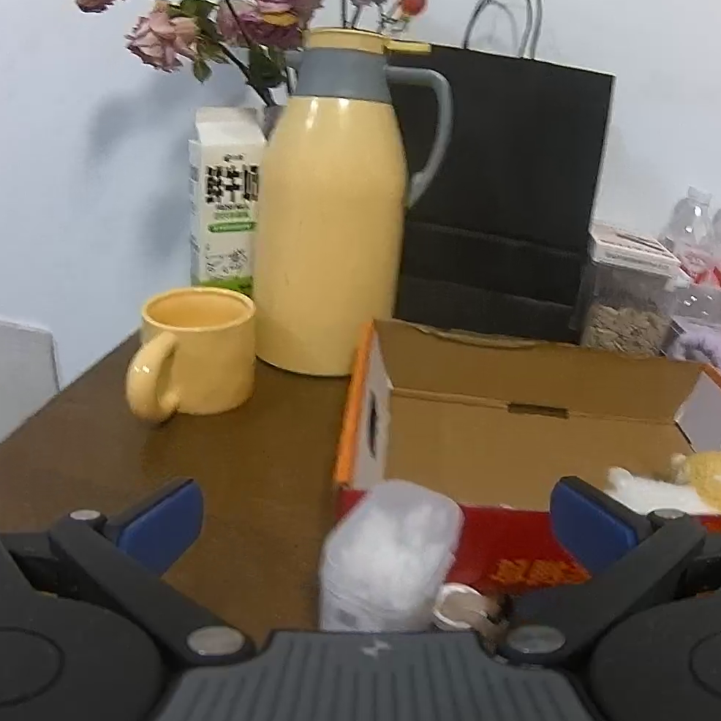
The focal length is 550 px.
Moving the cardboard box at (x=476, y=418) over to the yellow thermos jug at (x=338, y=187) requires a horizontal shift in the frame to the left.
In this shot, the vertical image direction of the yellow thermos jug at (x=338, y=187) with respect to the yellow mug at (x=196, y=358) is up.
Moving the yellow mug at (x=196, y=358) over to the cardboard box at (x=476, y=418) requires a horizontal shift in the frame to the right.
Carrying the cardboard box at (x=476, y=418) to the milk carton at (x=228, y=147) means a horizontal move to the left in the frame.
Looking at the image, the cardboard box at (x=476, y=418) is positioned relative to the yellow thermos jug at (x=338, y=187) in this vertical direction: down.
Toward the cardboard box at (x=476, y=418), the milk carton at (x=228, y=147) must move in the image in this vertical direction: down.
